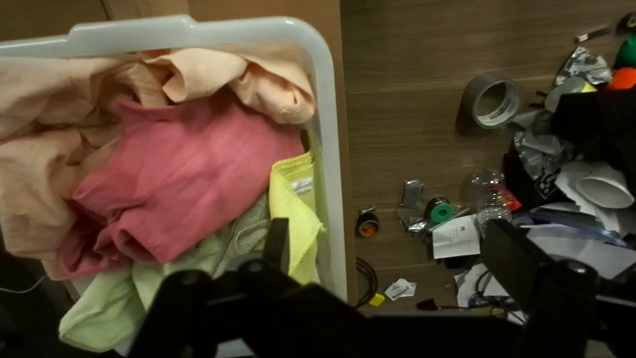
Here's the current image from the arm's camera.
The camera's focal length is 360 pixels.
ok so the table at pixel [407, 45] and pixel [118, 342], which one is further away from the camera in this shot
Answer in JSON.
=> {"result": "table at pixel [407, 45]"}
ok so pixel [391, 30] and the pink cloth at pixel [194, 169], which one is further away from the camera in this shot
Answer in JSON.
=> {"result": "pixel [391, 30]"}
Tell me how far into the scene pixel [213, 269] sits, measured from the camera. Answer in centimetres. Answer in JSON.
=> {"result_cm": 36.6}
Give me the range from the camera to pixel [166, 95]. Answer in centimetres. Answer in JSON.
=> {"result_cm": 27.9}
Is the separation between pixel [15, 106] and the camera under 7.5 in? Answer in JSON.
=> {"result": false}
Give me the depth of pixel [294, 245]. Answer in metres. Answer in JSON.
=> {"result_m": 0.307}
